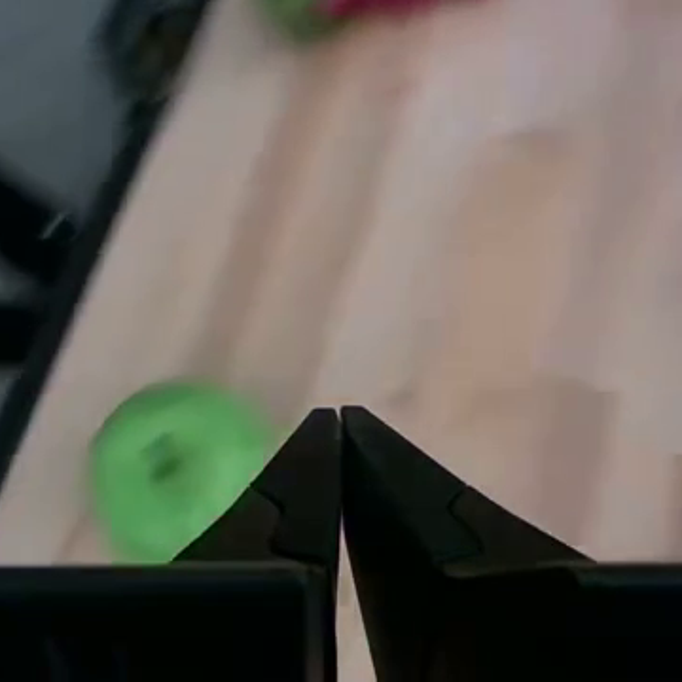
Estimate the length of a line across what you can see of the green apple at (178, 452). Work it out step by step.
True size ≈ 7.1 cm
Endpoints: (105, 526), (235, 396)
Apparent size = sqrt((235 - 105)^2 + (526 - 396)^2) = 184 px
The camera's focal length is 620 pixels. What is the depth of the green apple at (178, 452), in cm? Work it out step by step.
Distance = focal length * true size / apparent size = 620 * 7.1 / 184 = 23.9 cm
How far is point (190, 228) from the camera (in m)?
0.35
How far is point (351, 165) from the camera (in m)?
0.34
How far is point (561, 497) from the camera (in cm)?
26.9
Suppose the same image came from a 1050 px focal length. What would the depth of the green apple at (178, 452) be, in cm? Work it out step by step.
Distance = focal length * true size / apparent size = 1050 * 7.1 / 184 = 40.5 cm
